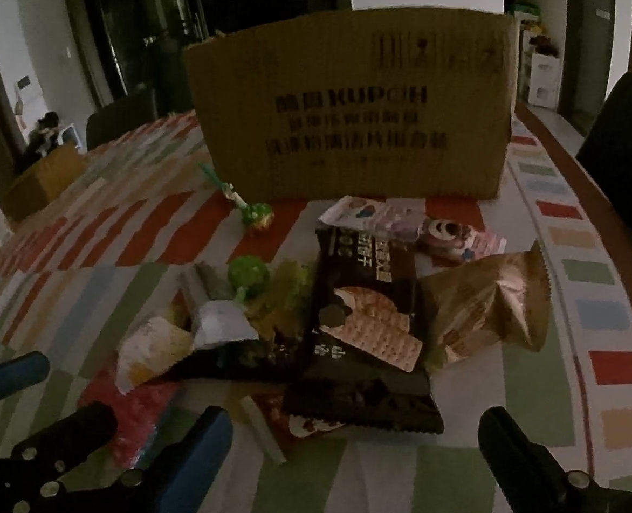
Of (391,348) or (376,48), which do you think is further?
(376,48)

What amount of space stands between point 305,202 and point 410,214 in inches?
3.67

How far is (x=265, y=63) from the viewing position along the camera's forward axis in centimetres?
19.8

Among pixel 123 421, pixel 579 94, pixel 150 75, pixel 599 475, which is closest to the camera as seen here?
pixel 599 475

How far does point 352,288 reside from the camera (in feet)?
0.507

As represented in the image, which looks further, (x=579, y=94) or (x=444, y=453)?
(x=579, y=94)

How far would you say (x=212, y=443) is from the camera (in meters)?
0.086

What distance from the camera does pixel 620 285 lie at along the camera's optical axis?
0.155 meters

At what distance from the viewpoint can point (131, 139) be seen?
2.322 feet

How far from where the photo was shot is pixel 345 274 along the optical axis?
163 millimetres

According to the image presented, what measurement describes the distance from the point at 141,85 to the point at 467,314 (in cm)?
215.3

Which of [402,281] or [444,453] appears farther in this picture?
[402,281]

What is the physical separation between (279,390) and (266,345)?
0.024 metres

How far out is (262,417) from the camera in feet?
0.446

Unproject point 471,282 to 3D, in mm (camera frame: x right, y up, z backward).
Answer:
(70, -10, -140)

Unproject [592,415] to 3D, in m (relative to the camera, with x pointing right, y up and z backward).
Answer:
(0.133, -0.071, -0.105)

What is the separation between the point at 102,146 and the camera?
824mm

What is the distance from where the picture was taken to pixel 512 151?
0.305m

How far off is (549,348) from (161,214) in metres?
0.358

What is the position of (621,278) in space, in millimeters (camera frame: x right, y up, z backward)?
(210, -4, -159)

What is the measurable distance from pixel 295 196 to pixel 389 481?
222mm

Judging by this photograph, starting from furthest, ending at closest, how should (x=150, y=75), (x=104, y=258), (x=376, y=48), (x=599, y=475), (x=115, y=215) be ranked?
(x=150, y=75) → (x=115, y=215) → (x=104, y=258) → (x=376, y=48) → (x=599, y=475)

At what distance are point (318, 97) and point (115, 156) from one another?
0.631m
